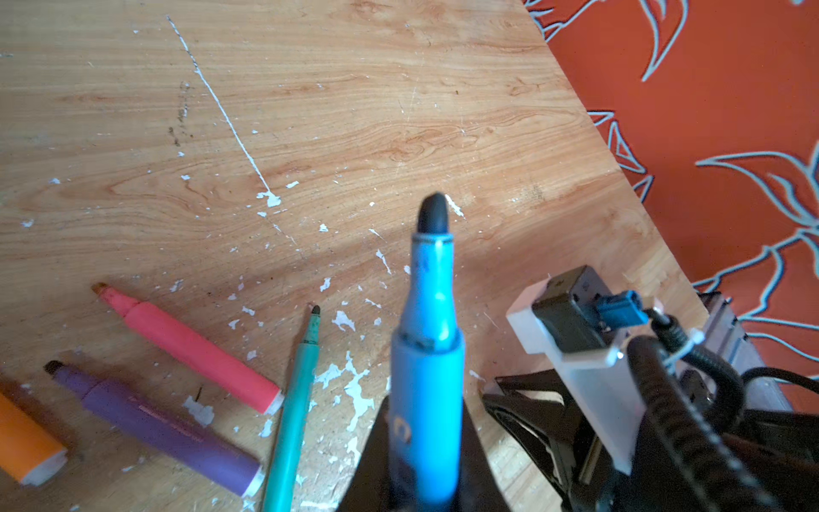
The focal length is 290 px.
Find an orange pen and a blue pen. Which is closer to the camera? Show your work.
Orange pen: at (149, 321), depth ≈ 16.6 cm
Blue pen: at (428, 336), depth ≈ 5.6 cm
Comparison: 5.6 < 16.6
Answer: blue pen
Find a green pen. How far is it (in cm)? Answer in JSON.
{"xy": [297, 400], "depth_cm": 18.3}
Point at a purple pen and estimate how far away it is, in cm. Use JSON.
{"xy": [175, 436], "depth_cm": 15.6}
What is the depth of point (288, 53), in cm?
28.3
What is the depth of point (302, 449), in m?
0.185
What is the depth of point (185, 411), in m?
0.169
